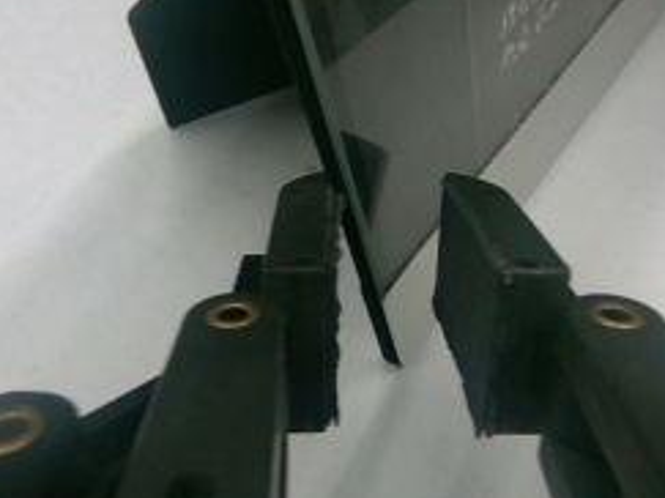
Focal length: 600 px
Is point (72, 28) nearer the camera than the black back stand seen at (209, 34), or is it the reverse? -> The black back stand seen at (209, 34)
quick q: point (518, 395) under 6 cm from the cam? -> Nope
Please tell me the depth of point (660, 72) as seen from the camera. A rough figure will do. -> Approximately 18 cm
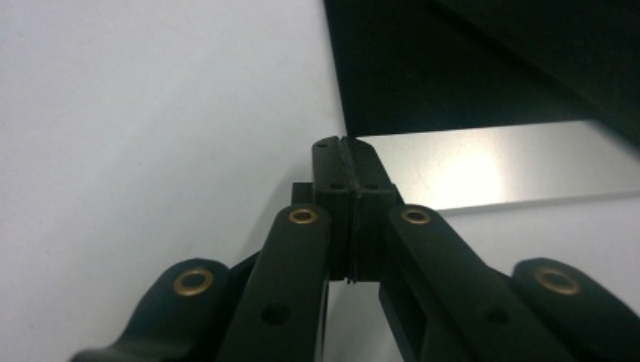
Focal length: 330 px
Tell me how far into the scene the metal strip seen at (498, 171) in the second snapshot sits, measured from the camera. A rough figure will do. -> Approximately 12 cm
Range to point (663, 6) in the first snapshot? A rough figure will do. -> Approximately 19 cm
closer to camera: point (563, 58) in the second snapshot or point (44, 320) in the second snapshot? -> Point (44, 320) in the second snapshot
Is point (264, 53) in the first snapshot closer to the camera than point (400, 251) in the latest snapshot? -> Nope
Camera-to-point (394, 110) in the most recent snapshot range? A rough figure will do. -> Approximately 12 cm
